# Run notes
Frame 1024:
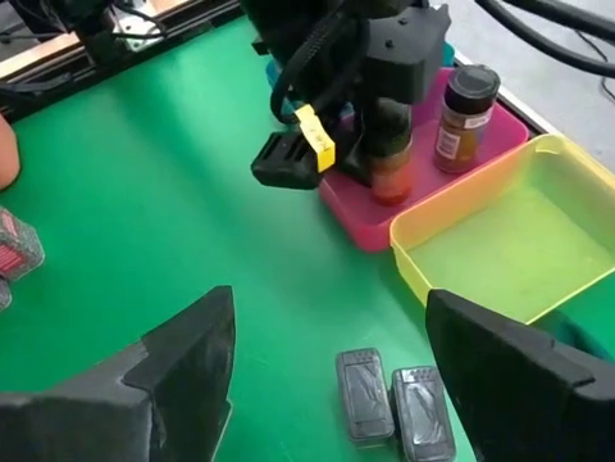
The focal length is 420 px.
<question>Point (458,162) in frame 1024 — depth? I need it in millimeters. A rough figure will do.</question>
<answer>433 millimetres.</answer>
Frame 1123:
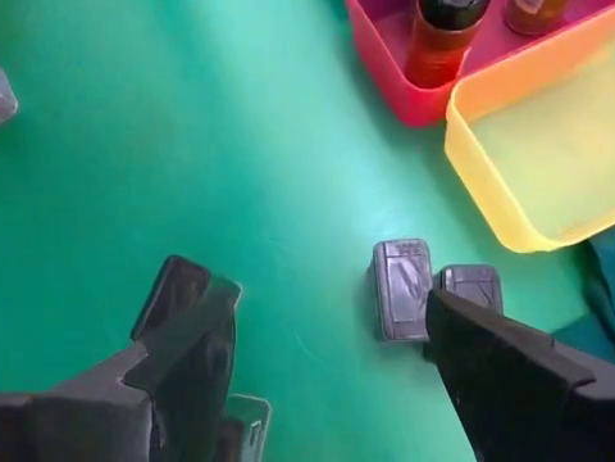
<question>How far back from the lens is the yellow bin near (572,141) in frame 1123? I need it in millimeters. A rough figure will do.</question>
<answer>332 millimetres.</answer>
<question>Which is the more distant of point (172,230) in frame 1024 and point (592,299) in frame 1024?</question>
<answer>Point (172,230) in frame 1024.</answer>
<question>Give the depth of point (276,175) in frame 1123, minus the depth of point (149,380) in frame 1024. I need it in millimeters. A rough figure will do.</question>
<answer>293 millimetres.</answer>
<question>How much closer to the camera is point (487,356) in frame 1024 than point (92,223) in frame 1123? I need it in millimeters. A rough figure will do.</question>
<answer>277 millimetres.</answer>
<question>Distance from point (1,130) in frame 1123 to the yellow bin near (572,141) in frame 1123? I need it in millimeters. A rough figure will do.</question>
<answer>510 millimetres.</answer>
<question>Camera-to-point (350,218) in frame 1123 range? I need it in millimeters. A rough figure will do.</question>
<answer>336 millimetres.</answer>
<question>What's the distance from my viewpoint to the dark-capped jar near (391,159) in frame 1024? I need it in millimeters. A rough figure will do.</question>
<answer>361 millimetres.</answer>
